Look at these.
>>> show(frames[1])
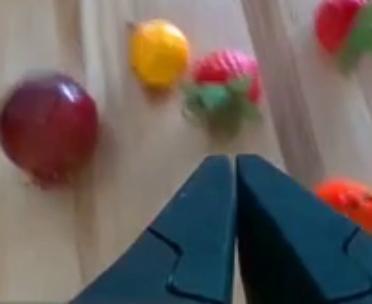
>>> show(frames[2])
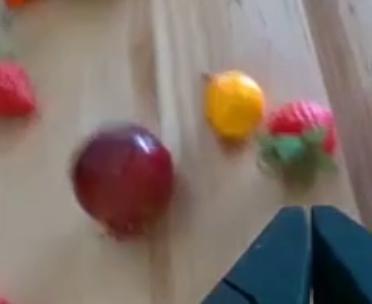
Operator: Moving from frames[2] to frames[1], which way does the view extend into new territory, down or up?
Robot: down
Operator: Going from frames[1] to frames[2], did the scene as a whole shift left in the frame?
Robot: no
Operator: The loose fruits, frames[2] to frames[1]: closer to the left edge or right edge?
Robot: left edge
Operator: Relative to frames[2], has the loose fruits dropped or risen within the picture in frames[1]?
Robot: risen
